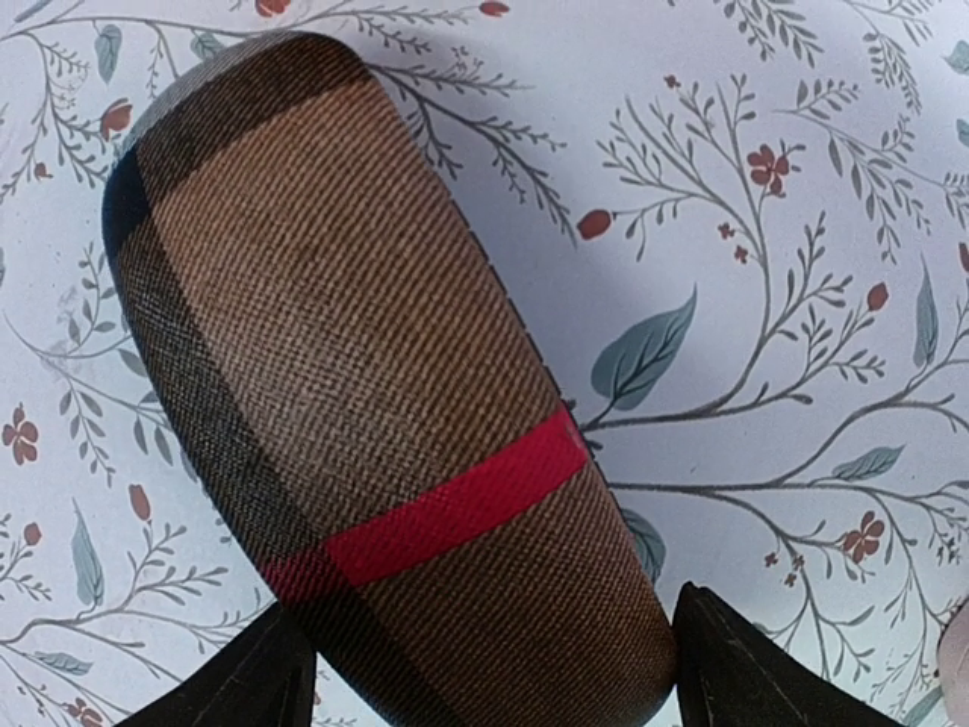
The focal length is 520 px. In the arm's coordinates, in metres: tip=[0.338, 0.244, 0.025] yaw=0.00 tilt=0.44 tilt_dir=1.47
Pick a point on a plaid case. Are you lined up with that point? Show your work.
Plaid case: at (358, 394)
Where the gripper would land: (493, 624)
Error right in the picture ≈ -0.018 m
Error up in the picture ≈ 0.049 m
Picture right, in the arm's axes = (cos(yaw), sin(yaw)) = (cos(0.00), sin(0.00)) = (1.000, 0.000)
Picture up, in the arm's axes = (-sin(yaw), cos(yaw)) = (0.000, 1.000)
Move = error right × picture right + error up × picture up = -0.018 × (1.000, 0.000) + 0.049 × (0.000, 1.000) = (-0.018, 0.049) m
Target = tip + move = (0.338, 0.244) + (-0.018, 0.049) = (0.320, 0.293) m
Distance to move = √((-0.018)² + 0.049²) = 0.052 m
Lined up (within 0.02 m)? 0.052 ≥ 0.02, so no
